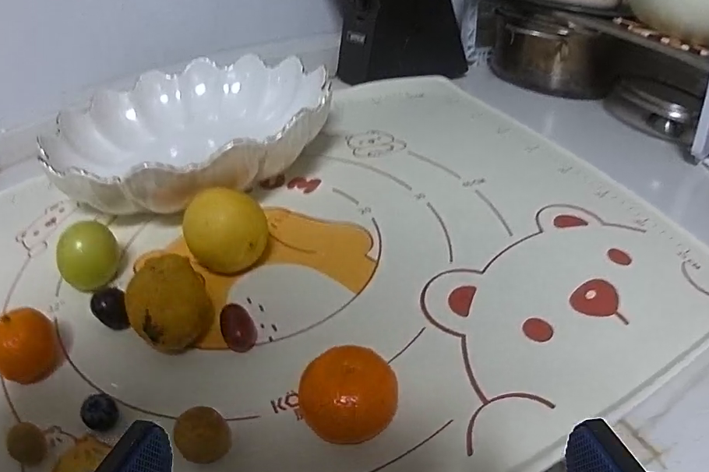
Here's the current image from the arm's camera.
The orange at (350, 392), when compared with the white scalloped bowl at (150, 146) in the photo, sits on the right.
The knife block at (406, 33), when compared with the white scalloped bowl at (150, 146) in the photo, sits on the right.
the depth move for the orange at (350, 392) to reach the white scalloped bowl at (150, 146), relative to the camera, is farther
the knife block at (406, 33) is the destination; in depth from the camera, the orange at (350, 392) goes farther
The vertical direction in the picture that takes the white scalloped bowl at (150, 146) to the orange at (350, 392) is down.
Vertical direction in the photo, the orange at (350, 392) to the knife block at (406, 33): up.
